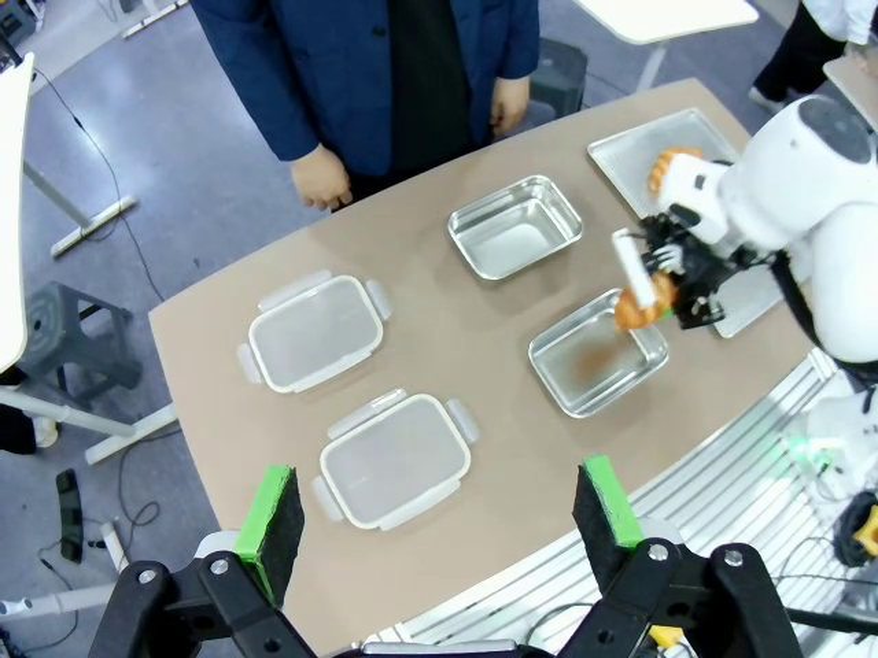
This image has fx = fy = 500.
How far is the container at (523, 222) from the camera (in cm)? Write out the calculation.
True size ≈ 18.3 cm
Opposite edges: (462, 254), (567, 200)
Size in the image = √((567 − 462)² + (254 − 200)²) = 118 px
Depth = focal length × true size / size in the image = 500 × 18.3 / 118 = 77.5 cm
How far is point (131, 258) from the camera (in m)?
1.767
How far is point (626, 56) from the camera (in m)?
2.076
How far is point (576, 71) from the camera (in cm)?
148.9
